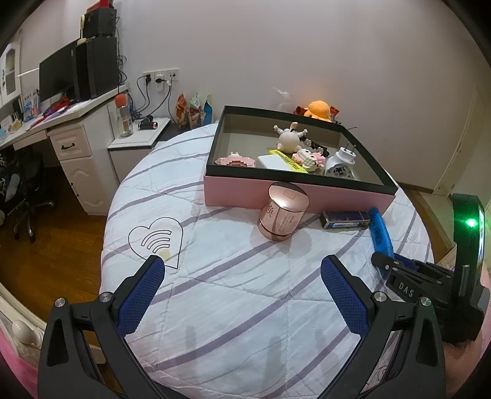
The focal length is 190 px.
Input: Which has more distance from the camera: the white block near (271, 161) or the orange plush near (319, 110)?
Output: The orange plush
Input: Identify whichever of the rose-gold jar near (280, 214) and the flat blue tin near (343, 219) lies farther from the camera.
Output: The flat blue tin
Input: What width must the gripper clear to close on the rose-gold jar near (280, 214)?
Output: 4 cm
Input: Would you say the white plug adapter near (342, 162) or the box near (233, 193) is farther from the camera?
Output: The white plug adapter
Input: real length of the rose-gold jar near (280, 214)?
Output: 7 cm
